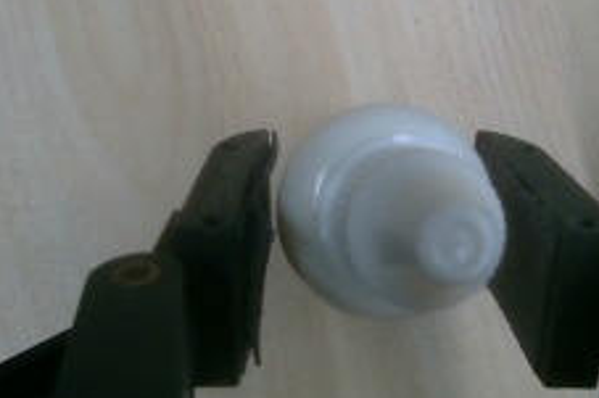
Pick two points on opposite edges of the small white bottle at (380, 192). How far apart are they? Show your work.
True span ~ 3.2 cm
Edge pixels: (353, 109), (421, 312)
Span in the image = sqrt((421 - 353)**2 + (312 - 109)**2) = 214 px
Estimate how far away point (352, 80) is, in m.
0.129
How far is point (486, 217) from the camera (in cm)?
7.1
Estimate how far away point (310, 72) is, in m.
0.128
